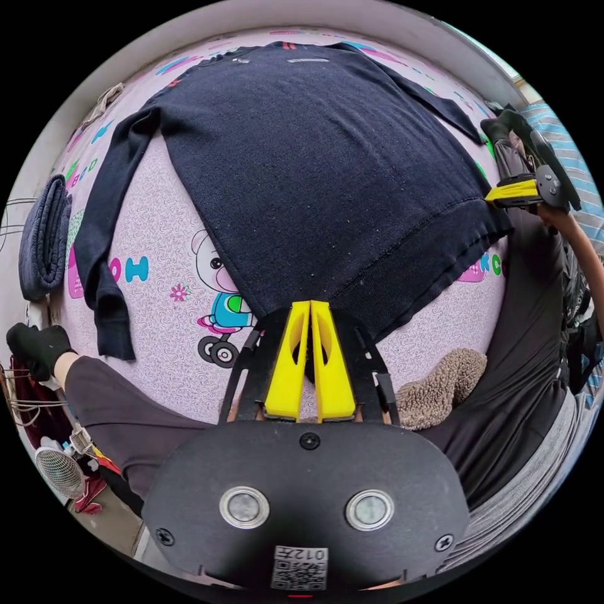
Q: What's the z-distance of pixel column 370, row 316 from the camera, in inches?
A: 7.7 in
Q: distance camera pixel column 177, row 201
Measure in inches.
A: 6.7 in
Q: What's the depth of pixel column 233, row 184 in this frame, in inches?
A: 6.7 in
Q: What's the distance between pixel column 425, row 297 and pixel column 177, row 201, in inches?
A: 13.7 in
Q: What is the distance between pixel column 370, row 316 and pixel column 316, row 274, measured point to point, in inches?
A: 3.1 in
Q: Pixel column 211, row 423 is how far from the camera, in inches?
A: 7.8 in
